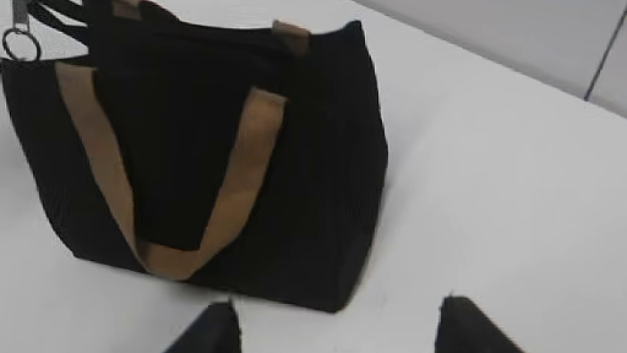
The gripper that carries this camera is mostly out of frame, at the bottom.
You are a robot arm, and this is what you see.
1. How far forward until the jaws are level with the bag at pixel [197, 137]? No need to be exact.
Around 30 cm to go.
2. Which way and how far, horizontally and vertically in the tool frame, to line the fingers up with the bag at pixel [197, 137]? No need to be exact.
The in-plane displacement from the gripper axis to the bag at pixel [197, 137] amounts to 9 cm to the left and 4 cm down.
